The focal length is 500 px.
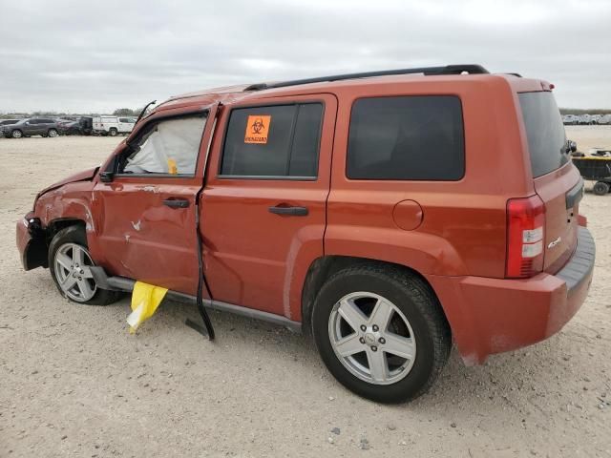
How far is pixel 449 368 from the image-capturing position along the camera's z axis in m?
3.37

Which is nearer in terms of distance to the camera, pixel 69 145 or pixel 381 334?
pixel 381 334

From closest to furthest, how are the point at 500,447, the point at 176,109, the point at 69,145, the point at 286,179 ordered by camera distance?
the point at 500,447
the point at 286,179
the point at 176,109
the point at 69,145

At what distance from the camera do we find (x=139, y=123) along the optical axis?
4.07 m

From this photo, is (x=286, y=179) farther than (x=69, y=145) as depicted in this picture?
No

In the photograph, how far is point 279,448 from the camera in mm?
2615

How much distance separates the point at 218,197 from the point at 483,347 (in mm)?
1903

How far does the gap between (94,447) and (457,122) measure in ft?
8.40

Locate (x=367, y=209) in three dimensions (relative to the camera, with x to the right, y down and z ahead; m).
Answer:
(0.34, -0.11, 2.76)

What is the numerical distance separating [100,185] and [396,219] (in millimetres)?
2687

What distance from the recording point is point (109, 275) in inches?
171

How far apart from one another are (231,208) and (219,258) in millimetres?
390

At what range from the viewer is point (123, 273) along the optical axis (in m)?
4.23

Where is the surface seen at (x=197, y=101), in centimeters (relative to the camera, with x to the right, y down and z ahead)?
(-81, -95, 370)

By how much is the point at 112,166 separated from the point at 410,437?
309 cm

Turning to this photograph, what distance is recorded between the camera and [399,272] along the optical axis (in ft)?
9.12

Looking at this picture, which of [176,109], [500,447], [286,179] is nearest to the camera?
[500,447]

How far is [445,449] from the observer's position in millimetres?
2584

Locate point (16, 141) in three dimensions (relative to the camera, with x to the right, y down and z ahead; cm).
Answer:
(-1841, -557, 3172)

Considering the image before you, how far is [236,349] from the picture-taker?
3668 millimetres

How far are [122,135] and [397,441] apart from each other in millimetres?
42845

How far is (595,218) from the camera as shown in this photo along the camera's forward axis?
27.0 feet

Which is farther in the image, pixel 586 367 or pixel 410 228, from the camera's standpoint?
pixel 586 367
